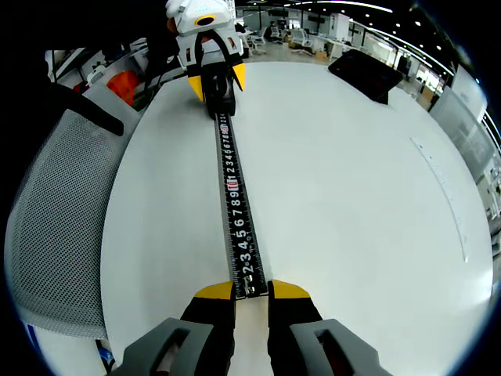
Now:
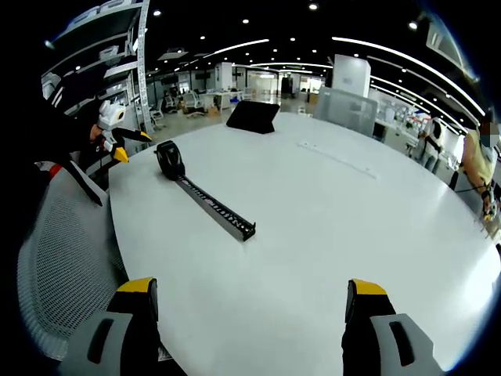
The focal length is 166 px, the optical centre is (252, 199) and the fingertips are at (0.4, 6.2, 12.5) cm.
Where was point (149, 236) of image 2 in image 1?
[140, 201]
